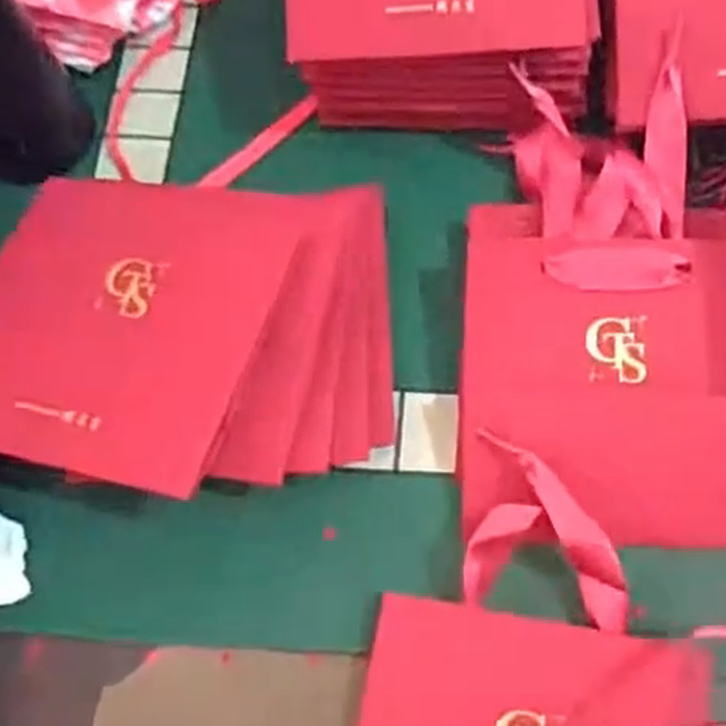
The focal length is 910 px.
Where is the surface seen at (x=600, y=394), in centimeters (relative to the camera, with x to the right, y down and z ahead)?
(10.9, 1.4, 40.7)

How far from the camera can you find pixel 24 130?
0.495 m

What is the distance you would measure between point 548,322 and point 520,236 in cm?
4.5

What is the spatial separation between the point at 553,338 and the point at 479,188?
0.112 metres

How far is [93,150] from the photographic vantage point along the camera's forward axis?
20.30 inches

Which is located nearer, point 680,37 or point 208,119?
point 680,37

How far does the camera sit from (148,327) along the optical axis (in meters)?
0.417

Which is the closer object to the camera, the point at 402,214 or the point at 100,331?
the point at 100,331

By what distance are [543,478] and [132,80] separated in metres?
0.326

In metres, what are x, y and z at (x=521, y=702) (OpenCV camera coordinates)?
(0.067, 0.143, 0.380)

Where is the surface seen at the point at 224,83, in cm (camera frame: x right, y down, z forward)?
(-7.8, -16.0, 52.3)

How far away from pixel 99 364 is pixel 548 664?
23.3cm

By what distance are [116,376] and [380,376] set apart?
119mm

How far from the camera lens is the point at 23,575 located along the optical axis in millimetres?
430

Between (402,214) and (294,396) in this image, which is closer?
(294,396)

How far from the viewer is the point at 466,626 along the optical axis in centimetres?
39.2

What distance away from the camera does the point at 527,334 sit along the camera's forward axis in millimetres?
416

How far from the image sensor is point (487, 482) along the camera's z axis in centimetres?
41.1

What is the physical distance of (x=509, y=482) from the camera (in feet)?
1.341

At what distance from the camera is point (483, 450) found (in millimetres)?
413

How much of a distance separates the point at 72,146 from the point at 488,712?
363 millimetres
